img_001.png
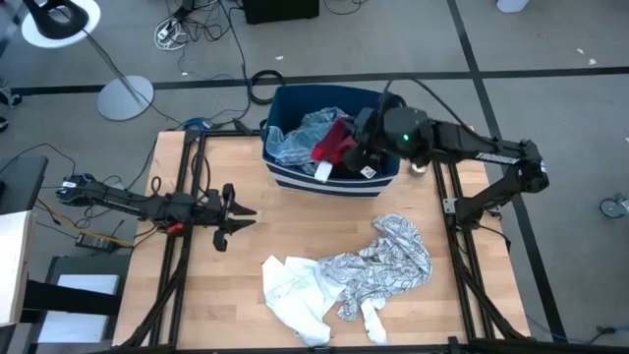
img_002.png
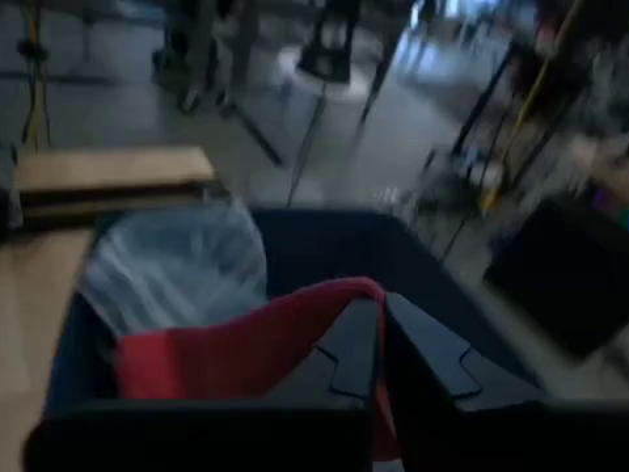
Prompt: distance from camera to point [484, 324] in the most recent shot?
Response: 34.4 cm

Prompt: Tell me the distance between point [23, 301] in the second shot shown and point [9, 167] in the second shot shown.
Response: 26.1 cm

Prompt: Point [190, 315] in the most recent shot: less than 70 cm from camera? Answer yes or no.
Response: yes

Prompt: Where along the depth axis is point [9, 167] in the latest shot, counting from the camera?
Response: 66.3 cm

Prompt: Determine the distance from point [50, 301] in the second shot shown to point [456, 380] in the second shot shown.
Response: 57.9 cm

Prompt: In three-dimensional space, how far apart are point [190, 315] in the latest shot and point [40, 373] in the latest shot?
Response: 27.7 cm

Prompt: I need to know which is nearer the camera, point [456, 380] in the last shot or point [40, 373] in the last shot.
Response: point [456, 380] in the last shot

